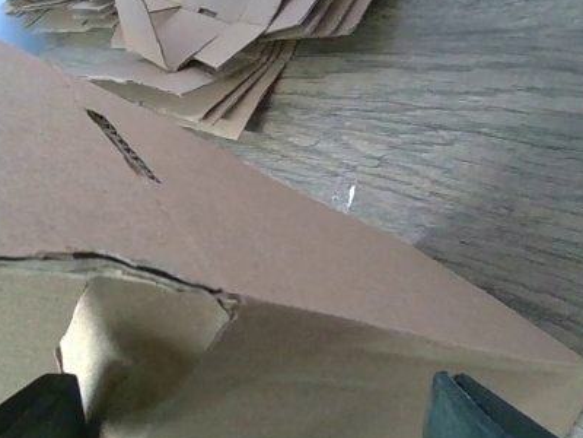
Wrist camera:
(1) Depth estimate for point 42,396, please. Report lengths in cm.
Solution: Around 8.0 cm.
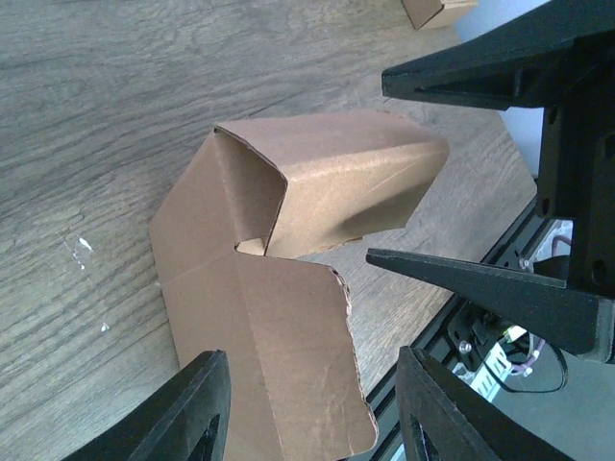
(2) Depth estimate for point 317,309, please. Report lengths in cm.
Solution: Around 13.2 cm.
